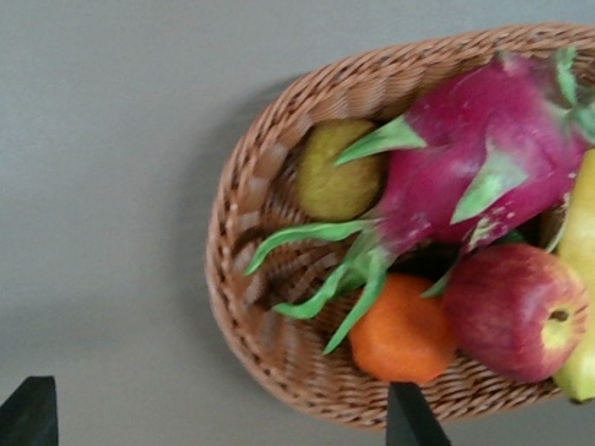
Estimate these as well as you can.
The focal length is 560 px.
Given the dark green fruit at (335, 194), is the banana left or right of it in the image?
Right.

In the photo, do the fingertips sit to the right or to the left of the apple?
Left.

Assuming the apple stays put, should the dark green fruit at (335, 194) be carried down or up in the picture to reach it?
Down.

